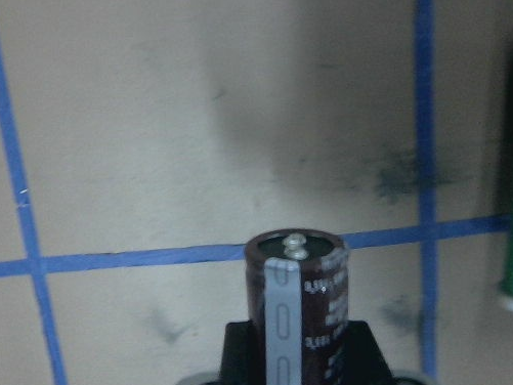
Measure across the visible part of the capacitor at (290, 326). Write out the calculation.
Physical size ≈ 2.8 cm
Edges: (253, 326), (345, 326)
Apparent size = 345 - 253 = 92 px
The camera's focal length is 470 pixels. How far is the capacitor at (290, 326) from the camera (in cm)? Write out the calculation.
Depth = focal length · physical size / apparent size = 470 · 2.8 / 92 = 14.3 cm
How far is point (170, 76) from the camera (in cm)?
26.8
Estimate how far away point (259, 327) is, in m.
0.146
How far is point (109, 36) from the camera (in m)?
0.264
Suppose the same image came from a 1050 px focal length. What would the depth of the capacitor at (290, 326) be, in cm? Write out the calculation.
Depth = focal length · physical size / apparent size = 1050 · 2.8 / 92 = 32.0 cm
